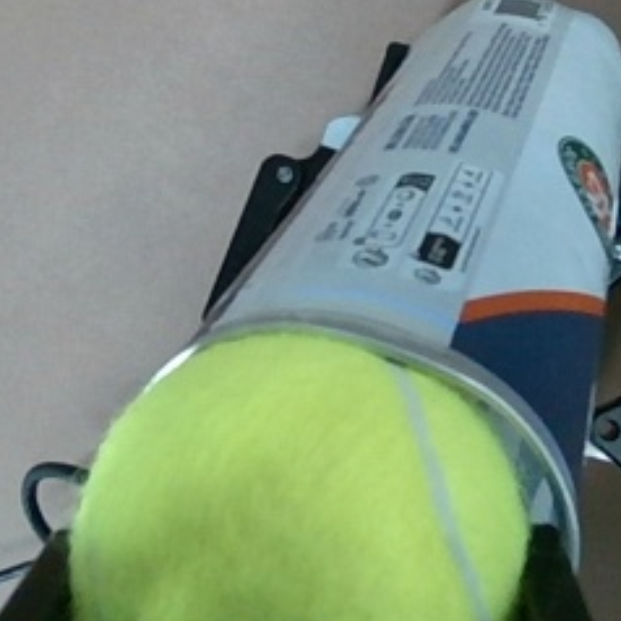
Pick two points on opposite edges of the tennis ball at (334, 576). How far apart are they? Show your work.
True size ≈ 5.9 cm
Edges: (71, 576), (517, 576)
Size in pixels = 517 - 71 = 446 px
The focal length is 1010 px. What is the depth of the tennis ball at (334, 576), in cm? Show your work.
Depth = focal length × true size / size in pixels = 1010 × 5.9 / 446 = 13.4 cm
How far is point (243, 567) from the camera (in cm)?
12.1
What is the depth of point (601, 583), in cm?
40.5
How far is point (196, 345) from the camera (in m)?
0.154
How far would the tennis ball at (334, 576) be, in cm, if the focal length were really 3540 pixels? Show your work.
Depth = focal length × true size / size in pixels = 3540 × 5.9 / 446 = 46.8 cm
